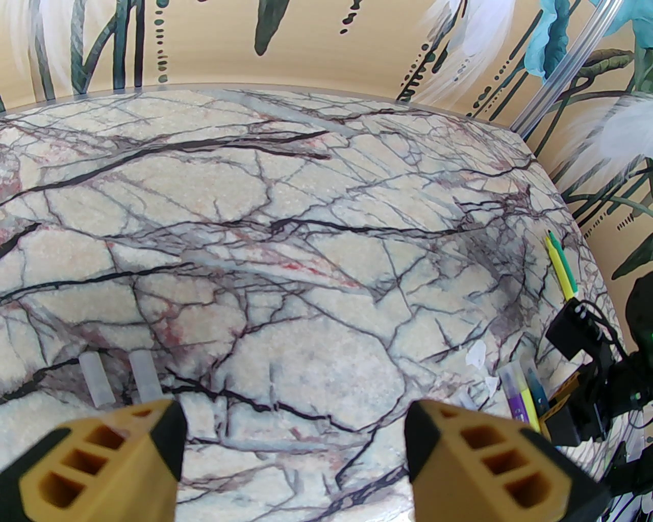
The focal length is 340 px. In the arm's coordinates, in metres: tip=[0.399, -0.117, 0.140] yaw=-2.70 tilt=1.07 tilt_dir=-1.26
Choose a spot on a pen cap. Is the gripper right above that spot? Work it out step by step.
Pen cap: pixel (511, 374)
Spot straight below the gripper: (232, 428)
Offset right in the image ≈ 0.276 m
Offset up in the image ≈ 0.030 m
Image right, in the arm's axes = (cos(yaw), sin(yaw)) = (cos(-2.70), sin(-2.70)) = (-0.904, -0.427)
Image up, in the arm's axes = (-sin(yaw), cos(yaw)) = (0.427, -0.904)
Move = offset right × image right + offset up × image up = 0.276 × (-0.904, -0.427) + 0.030 × (0.427, -0.904) = (-0.237, -0.145) m
Target = tip + move = (0.399, -0.117) + (-0.237, -0.145) = (0.162, -0.262) m
Distance to move = √((-0.237)² + (-0.145)²) = 0.278 m
Lined up (within 0.02 m)? 0.278 ≥ 0.02, so no
